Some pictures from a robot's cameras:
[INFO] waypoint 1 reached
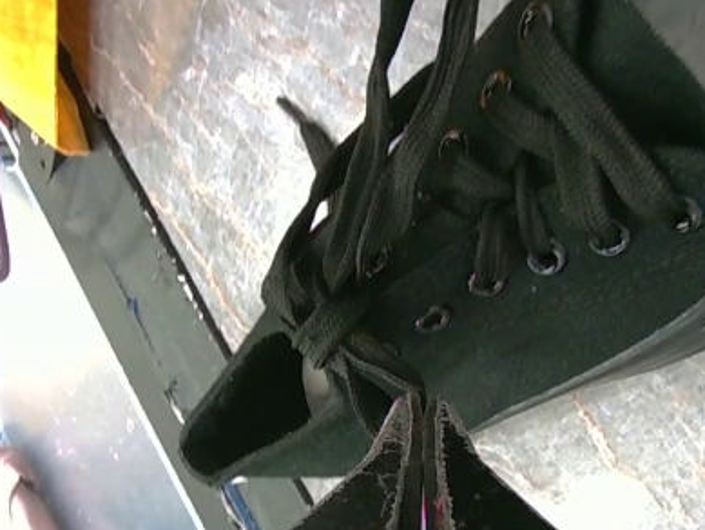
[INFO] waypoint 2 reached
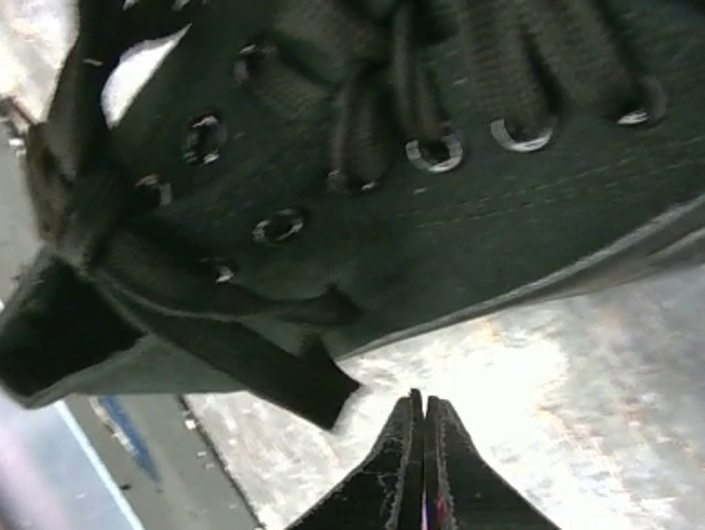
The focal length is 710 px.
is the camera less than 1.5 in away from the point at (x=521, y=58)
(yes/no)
no
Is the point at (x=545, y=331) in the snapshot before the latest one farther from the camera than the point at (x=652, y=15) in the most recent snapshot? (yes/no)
yes
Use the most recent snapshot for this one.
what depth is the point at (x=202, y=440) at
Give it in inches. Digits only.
12.0
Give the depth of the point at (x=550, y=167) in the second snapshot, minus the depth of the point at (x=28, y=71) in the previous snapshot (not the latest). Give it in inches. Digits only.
-11.0
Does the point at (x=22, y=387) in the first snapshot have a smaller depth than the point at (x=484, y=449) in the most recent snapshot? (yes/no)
no
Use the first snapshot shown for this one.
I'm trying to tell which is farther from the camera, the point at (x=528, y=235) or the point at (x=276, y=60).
point at (x=276, y=60)
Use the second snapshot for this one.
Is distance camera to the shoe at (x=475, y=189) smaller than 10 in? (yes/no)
yes
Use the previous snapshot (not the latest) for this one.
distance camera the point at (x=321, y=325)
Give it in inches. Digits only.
6.6
